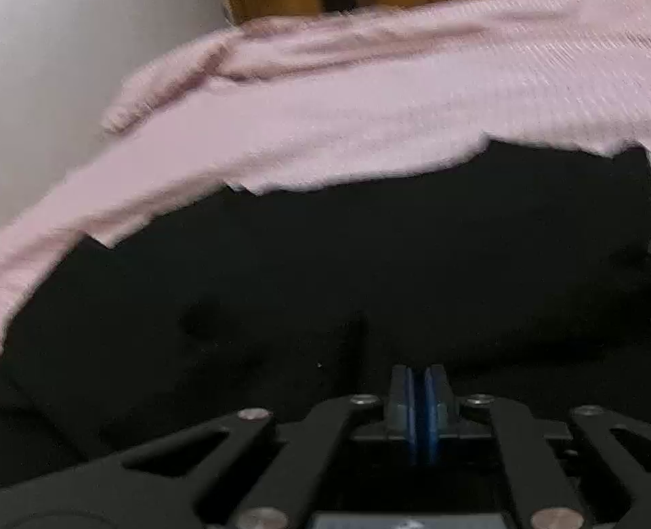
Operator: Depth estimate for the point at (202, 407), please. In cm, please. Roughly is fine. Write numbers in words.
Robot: Twenty-three centimetres
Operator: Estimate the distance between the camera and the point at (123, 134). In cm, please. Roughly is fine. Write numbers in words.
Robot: One hundred nine centimetres
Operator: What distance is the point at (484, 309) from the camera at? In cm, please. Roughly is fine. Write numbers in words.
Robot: Twenty-two centimetres
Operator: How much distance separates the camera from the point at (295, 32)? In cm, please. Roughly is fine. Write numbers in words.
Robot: One hundred ten centimetres
